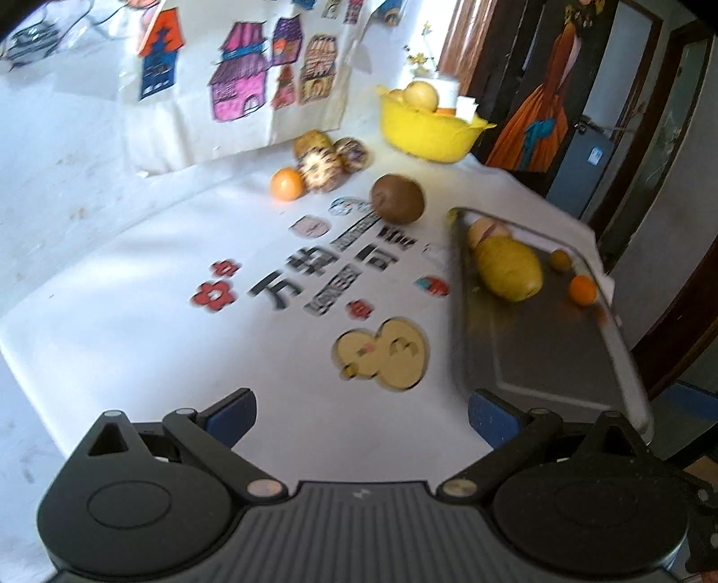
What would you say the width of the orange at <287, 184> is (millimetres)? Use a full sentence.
The orange at <287, 184> is approximately 36 millimeters in width.

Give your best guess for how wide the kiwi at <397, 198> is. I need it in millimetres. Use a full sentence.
A gripper closing on the kiwi at <397, 198> needs an opening of about 59 millimeters.

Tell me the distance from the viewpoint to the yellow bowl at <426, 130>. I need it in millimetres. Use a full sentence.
The distance from the camera to the yellow bowl at <426, 130> is 466 millimeters.

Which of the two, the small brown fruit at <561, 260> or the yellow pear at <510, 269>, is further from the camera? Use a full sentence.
In this photo, of the small brown fruit at <561, 260> and the yellow pear at <510, 269>, the more distant one is the small brown fruit.

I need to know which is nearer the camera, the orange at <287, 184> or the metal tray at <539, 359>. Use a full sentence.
Looking at the orange at <287, 184> and the metal tray at <539, 359>, the camera sits closer to the metal tray.

